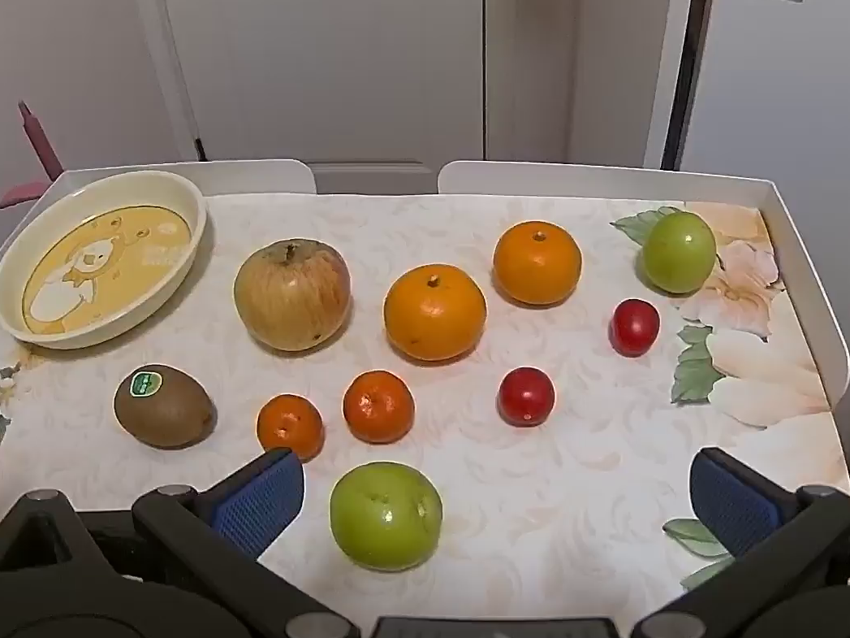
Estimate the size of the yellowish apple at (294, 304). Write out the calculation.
Real span ≈ 6.9 cm
Edges: (282, 241), (304, 351)
Apparent span = √((304 − 282)² + (351 − 241)²) = 112 px
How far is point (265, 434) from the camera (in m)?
0.31
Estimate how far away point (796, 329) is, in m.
0.39
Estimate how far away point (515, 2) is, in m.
1.16
